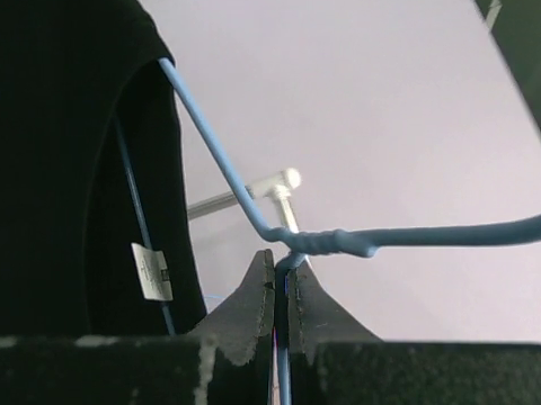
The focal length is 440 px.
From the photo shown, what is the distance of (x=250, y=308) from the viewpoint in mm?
94

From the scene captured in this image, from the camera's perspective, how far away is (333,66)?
30.56 inches

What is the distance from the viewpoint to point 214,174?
2.670ft

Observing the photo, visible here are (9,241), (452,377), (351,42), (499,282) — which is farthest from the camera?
(351,42)

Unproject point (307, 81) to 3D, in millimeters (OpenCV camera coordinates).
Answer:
(65, -214, 784)

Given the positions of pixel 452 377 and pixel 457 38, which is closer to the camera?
pixel 452 377

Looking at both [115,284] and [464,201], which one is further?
[464,201]

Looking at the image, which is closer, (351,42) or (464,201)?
(464,201)

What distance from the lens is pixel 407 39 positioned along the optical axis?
74.8 cm

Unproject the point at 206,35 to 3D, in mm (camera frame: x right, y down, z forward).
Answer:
(-123, -323, 860)

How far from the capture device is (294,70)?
2.605ft

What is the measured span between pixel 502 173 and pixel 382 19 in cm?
33.5

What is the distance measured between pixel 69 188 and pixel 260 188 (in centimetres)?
38.8

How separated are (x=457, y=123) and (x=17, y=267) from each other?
675 millimetres

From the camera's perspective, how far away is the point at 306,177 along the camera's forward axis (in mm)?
754

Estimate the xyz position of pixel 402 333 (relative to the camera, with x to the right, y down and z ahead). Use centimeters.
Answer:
(21.1, 21.0, 69.1)

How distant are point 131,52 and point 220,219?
60.8 centimetres

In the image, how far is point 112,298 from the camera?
20.1 centimetres

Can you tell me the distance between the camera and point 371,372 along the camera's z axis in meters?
0.03

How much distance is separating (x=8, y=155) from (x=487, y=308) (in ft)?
2.22

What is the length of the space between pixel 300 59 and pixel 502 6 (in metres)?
0.40

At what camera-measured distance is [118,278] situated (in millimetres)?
203

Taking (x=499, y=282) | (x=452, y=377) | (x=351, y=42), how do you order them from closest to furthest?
(x=452, y=377), (x=499, y=282), (x=351, y=42)
